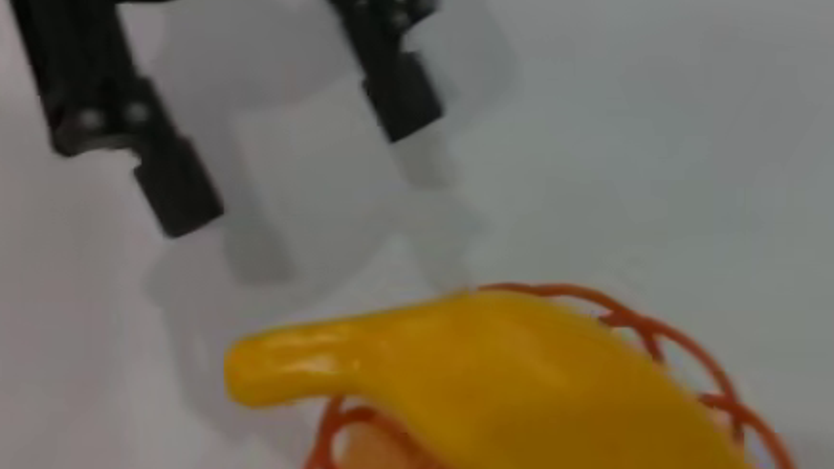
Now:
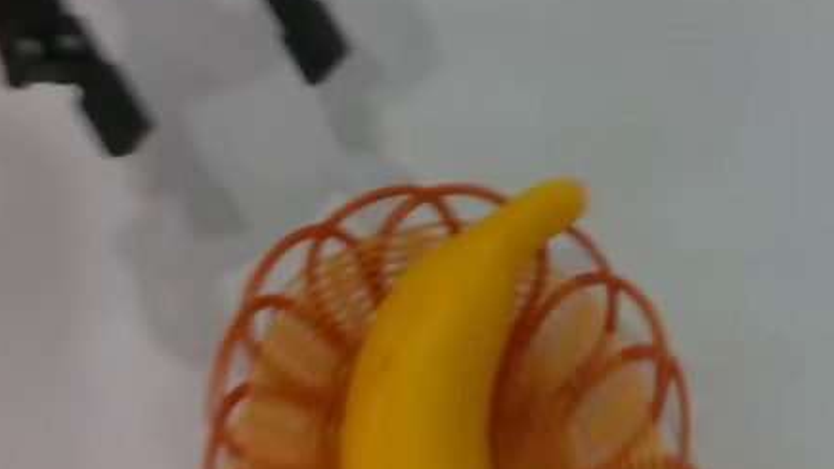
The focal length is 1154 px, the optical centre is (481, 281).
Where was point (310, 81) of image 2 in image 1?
[393, 138]
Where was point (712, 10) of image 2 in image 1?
[821, 40]
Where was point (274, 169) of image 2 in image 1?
[329, 204]
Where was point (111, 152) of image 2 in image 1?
[166, 230]
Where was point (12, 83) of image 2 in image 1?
[58, 145]
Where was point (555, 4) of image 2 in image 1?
[648, 21]
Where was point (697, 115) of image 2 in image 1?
[799, 168]
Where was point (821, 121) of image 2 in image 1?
out of view
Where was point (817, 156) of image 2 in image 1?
out of view
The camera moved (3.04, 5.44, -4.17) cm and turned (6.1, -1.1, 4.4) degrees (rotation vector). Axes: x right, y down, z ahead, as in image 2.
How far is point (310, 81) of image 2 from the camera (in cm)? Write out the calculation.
Match in image 1: (393, 138)
Lens distortion: small
With the camera's turn undone = (393, 138) rotated by (-6.1, 1.1, -4.4) degrees = (410, 268)
Disparity in y = 268 − 81 = 187 px
Pixels from centre = 268 − 281 = -13 px
Depth = (focal length × move down − pixels from centre × move ahead) / disparity = (1154 × 5.44 − (-13) × (-4.17)) / 187 = (6277.76 − 54.21) / 187 = 6223.55 / 187 = 33.3 cm
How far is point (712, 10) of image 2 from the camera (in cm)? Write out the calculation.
Match in image 1: (821, 40)
Lens distortion: small
With the camera's turn undone = (821, 40) rotated by (-6.1, 1.1, -4.4) degrees = (824, 139)
Disparity in y = 139 − 10 = 129 px
Pixels from centre = 139 − 281 = -142 px
Depth = (focal length × move down − pixels from centre × move ahead) / disparity = (1154 × 5.44 − (-142) × (-4.17)) / 129 = (6277.76 − 592.14) / 129 = 5685.62 / 129 = 44.1 cm
